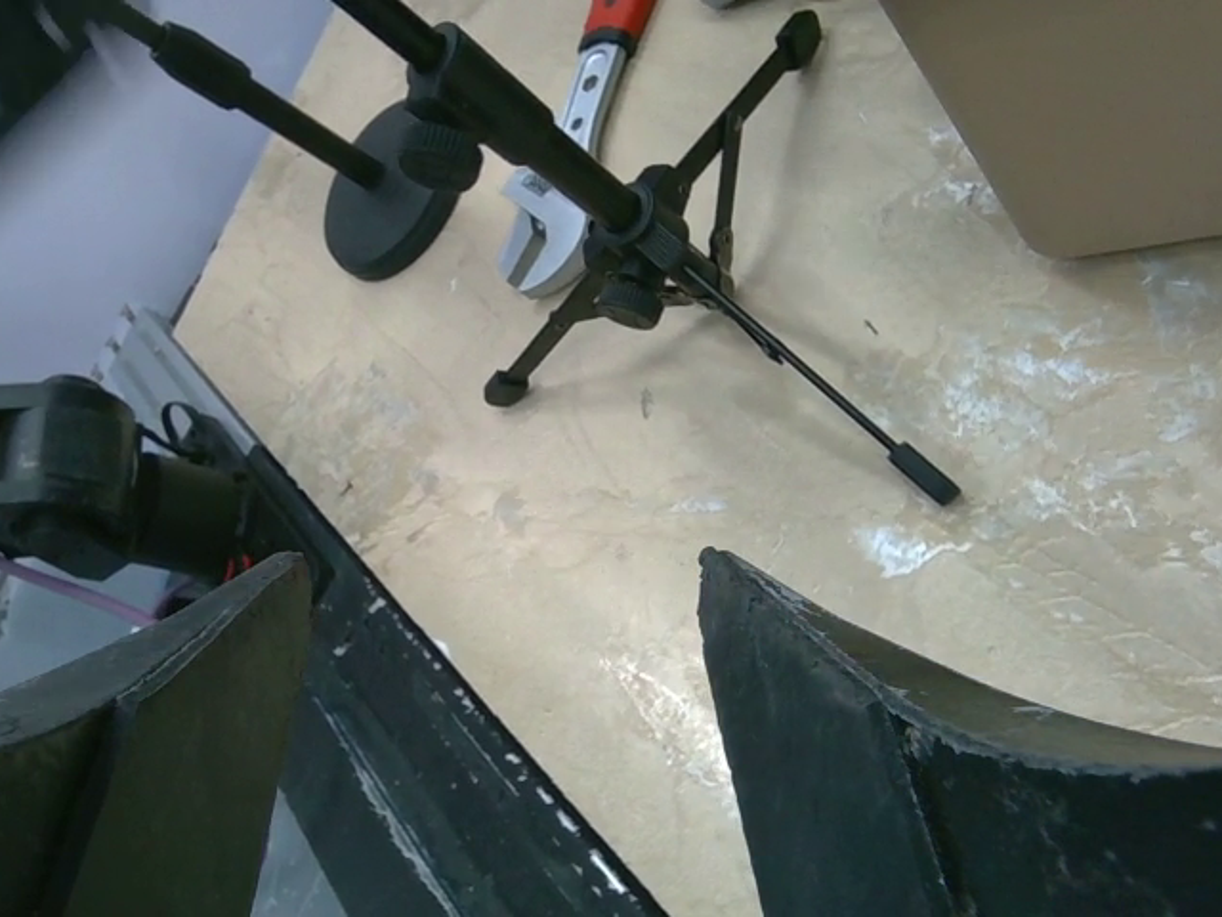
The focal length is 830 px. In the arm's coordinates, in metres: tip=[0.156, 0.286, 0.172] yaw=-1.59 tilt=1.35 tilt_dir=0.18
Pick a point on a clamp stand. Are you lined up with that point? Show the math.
Clamp stand: pixel (470, 104)
Spot straight below the gripper: (835, 726)
Gap right in the picture ~ -0.002 m
Gap up in the picture ~ 0.128 m
Picture right, in the arm's axes = (cos(yaw), sin(yaw)) = (cos(-1.59), sin(-1.59)) = (-0.019, -1.000)
Picture up, in the arm's axes = (-sin(yaw), cos(yaw)) = (1.000, -0.019)
Move = gap right * picture right + gap up * picture up = -0.002 * (-0.019, -1.000) + 0.128 * (1.000, -0.019) = (0.128, 0.000) m
Goal = tip + move = (0.156, 0.286) + (0.128, 0.000) = (0.284, 0.286) m
Length of the move = sqrt(0.128**2 + 0.000**2) = 0.128 m
Lined up (within 0.02 m)? 0.128 >= 0.02, so no
